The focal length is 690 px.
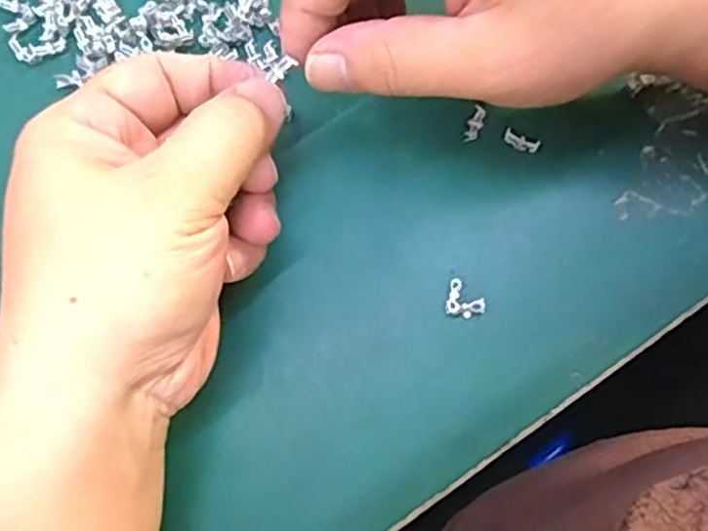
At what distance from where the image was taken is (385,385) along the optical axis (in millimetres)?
235

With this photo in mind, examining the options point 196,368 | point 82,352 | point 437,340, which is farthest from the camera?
point 437,340

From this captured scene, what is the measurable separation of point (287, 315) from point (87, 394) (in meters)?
0.084

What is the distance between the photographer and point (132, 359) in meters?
0.172

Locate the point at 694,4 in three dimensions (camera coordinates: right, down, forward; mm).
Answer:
(89, -68, 177)

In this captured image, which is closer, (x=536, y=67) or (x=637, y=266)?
(x=536, y=67)

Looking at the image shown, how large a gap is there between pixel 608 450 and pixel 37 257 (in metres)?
0.336

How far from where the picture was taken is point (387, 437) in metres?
0.232

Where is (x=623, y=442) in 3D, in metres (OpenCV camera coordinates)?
(0.158, 0.104, 0.399)

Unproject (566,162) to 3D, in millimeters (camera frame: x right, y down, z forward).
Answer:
(77, -37, 247)

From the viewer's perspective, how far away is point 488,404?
0.232 metres

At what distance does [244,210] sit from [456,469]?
11.0 cm

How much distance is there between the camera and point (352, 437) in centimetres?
23.2

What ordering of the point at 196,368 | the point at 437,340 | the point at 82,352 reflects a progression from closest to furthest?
the point at 82,352, the point at 196,368, the point at 437,340

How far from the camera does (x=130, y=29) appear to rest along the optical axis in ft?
0.850

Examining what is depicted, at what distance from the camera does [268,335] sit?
23.8 centimetres

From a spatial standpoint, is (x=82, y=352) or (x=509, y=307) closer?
(x=82, y=352)

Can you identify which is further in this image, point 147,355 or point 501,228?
point 501,228

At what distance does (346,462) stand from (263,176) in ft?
0.321

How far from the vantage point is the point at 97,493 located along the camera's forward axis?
0.569 feet

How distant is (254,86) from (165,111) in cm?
2.8

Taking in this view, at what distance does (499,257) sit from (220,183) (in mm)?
105

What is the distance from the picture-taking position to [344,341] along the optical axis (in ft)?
0.781
